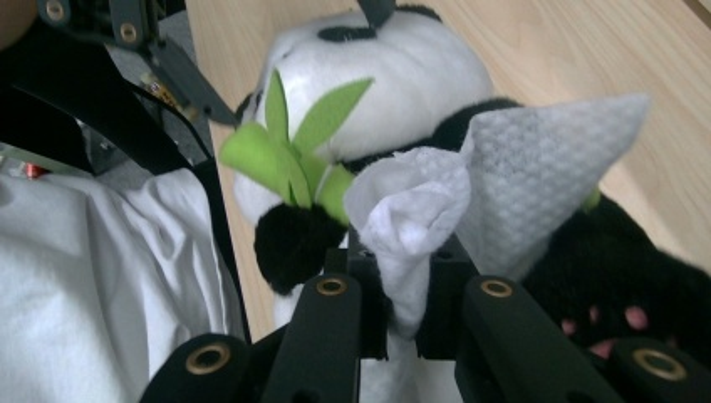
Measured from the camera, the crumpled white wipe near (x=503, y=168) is 3.5 in away.
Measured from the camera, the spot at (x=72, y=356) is 9.9 in away.
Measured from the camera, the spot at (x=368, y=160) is 5.6 in away.
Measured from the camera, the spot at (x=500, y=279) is 2.9 in away.
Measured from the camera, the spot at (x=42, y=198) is 12.1 in away.
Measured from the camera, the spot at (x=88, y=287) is 10.6 in away.
